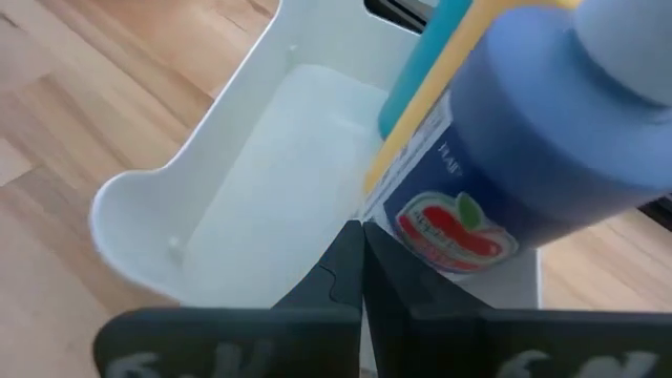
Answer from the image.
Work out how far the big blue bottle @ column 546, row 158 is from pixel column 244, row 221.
~0.149 m
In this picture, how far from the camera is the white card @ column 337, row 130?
not in this picture
